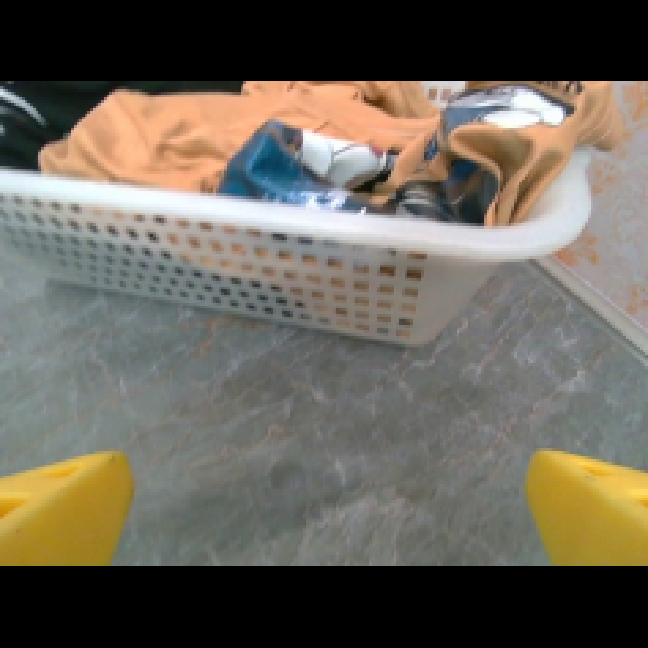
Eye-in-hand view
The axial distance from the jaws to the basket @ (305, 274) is 94 millimetres.
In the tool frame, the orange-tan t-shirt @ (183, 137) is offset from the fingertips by 75 millimetres to the left, 69 millimetres up and 155 millimetres forward.
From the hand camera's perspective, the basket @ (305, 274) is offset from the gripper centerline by 15 millimetres up.
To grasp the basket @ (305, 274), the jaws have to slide left.
